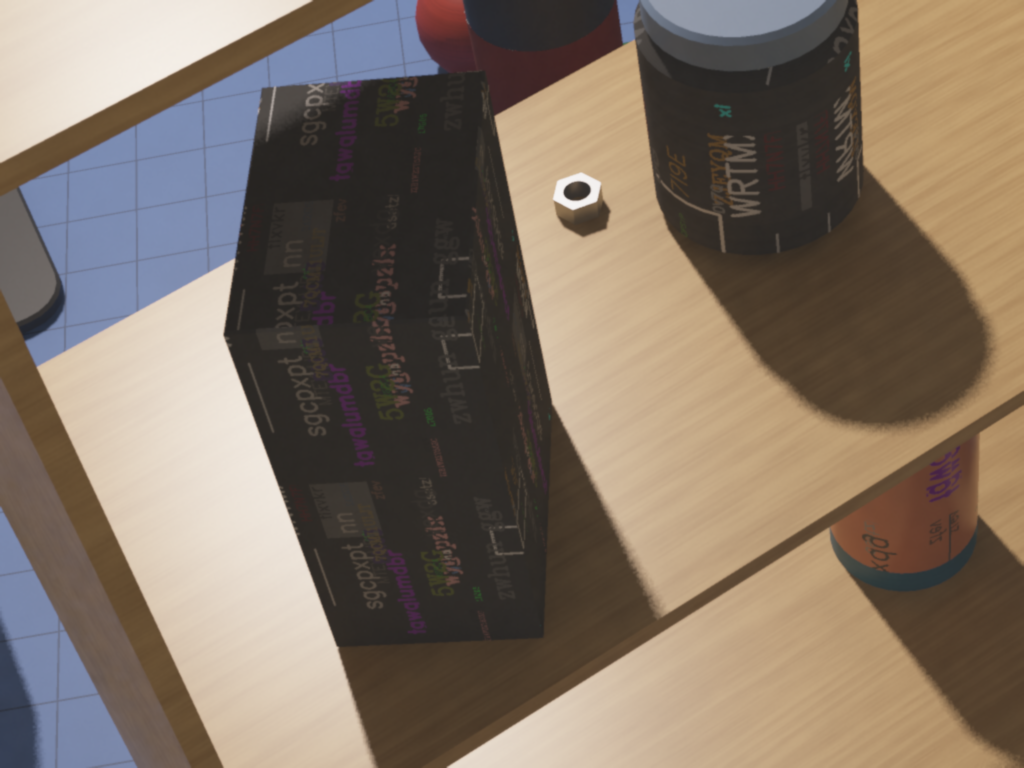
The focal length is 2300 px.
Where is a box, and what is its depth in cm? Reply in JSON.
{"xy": [396, 357], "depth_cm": 62.3}
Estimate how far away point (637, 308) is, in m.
0.81
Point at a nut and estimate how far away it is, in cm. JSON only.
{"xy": [575, 190], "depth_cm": 84.6}
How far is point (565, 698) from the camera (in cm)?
105.4
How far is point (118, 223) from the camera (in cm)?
130.5
